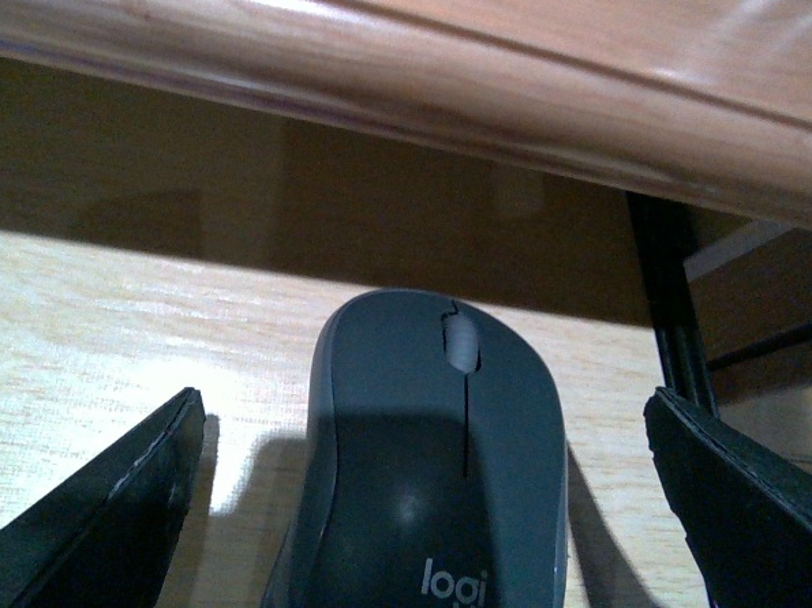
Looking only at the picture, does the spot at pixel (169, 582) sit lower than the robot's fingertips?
yes
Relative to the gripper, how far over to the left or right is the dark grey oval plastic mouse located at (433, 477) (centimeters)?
0.2 centimetres right
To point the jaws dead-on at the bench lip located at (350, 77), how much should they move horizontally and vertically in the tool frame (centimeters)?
1.2 centimetres left / 5.6 centimetres up
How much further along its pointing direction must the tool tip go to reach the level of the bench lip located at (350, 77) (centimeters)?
around 1.2 centimetres
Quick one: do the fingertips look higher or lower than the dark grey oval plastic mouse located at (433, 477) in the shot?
higher
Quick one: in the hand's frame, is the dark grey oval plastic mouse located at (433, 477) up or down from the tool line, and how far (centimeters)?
0.6 centimetres down
